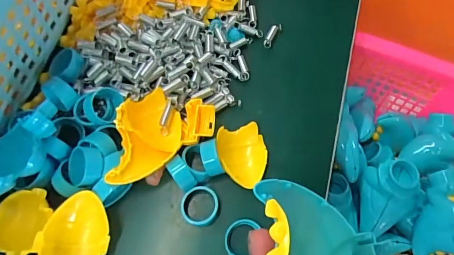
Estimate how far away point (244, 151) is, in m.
0.256
